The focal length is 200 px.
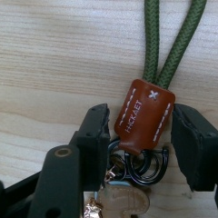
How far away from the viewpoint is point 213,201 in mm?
116

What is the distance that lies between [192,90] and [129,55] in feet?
0.131

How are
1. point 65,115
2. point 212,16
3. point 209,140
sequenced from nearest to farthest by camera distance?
1. point 209,140
2. point 212,16
3. point 65,115

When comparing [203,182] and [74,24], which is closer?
[203,182]

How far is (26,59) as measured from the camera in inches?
4.71

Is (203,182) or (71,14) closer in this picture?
(203,182)

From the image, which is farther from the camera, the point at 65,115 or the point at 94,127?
the point at 65,115

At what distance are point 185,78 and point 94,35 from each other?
5.6cm

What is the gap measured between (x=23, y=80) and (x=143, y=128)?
0.250 ft

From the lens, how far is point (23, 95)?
0.124m

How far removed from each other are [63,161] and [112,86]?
0.059 meters

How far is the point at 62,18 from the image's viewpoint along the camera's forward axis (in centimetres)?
11.1

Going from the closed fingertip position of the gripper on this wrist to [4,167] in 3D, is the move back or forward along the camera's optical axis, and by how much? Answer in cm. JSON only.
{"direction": "forward", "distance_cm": 2.5}

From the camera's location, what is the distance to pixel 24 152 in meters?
0.132

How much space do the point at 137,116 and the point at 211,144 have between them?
43mm

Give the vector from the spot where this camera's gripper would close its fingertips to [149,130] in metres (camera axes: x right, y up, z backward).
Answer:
(0.003, -0.005, 0.008)

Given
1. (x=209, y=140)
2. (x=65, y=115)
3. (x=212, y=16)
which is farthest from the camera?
(x=65, y=115)

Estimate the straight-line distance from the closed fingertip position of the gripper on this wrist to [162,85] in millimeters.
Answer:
23

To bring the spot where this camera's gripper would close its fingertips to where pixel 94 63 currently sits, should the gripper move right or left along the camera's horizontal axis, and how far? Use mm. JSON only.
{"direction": "left", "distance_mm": 26}

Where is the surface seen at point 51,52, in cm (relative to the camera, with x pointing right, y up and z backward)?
(-3.3, 3.3, -11.6)

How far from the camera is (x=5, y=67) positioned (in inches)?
4.84

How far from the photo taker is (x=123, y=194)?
0.390ft

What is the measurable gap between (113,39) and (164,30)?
2.8 cm

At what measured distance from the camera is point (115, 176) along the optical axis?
11.8 cm

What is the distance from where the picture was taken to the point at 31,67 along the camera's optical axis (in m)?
0.120

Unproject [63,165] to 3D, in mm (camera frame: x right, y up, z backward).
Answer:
(-14, -18, -64)

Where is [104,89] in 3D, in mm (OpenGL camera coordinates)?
(-3, 11, -115)
